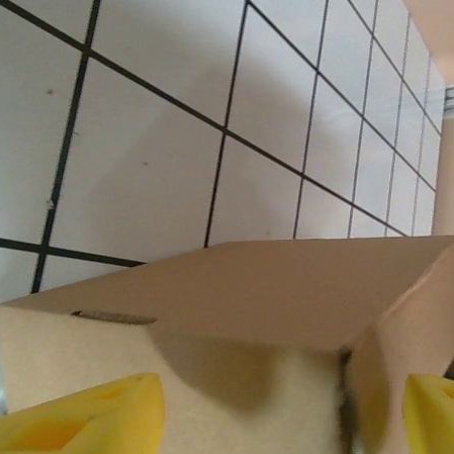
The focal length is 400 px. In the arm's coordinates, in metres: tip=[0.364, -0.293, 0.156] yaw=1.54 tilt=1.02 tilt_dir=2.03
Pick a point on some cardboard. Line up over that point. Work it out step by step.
Cardboard: pixel (255, 318)
Going straight down, the gripper lands at: (281, 390)
Offset right in the image ≈ 0.014 m (measured in the arm's xy plane; from this camera angle, the point appears left of the landing spot)
Offset up in the image ≈ 0.012 m
Image right, in the arm's axes = (cos(yaw), sin(yaw)) = (cos(1.54), sin(1.54)) = (0.031, 1.000)
Image up, in the arm's axes = (-sin(yaw), cos(yaw)) = (-1.000, 0.031)
Move = offset right × image right + offset up × image up = 0.014 × (0.031, 1.000) + 0.012 × (-1.000, 0.031) = (-0.012, 0.014) m
Goal = tip + move = (0.364, -0.293) + (-0.012, 0.014) = (0.352, -0.279) m
Distance to move = √((-0.012)² + 0.014²) = 0.018 m
Lined up to begin with (within 0.02 m)? 0.018 < 0.02, so yes
